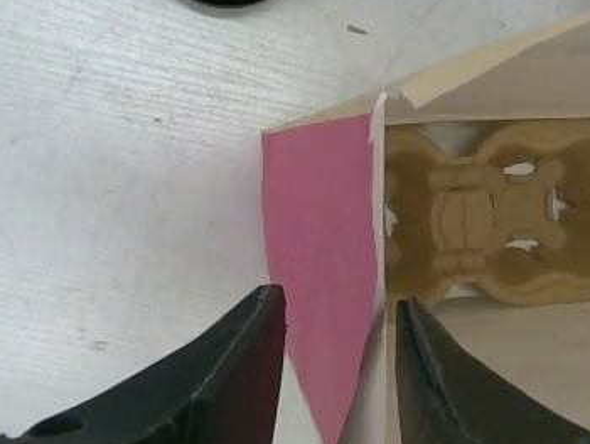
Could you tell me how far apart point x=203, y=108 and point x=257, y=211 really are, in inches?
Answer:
about 2.6in
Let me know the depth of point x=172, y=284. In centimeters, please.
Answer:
about 38.5cm
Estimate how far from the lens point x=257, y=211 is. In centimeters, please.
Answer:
about 38.6cm
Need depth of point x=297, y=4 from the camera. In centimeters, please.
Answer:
about 37.5cm
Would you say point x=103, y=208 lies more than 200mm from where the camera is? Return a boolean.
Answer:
true
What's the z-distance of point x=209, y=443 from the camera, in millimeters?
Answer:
about 85mm
